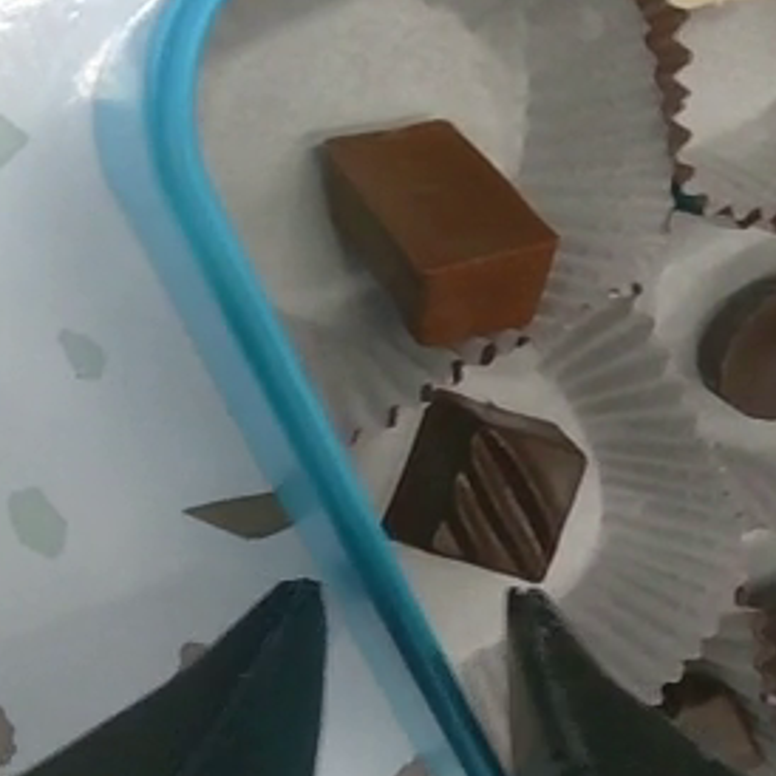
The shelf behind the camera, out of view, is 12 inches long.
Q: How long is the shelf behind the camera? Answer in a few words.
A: 12 inches
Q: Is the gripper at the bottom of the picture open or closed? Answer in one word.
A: Open
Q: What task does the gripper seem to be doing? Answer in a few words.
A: Picking up a chocolate
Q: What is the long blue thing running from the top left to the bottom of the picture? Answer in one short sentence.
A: It is the blue rim of a container.
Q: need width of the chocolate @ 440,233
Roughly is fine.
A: The width across the chocolate @ 440,233 works out to 2 cm.
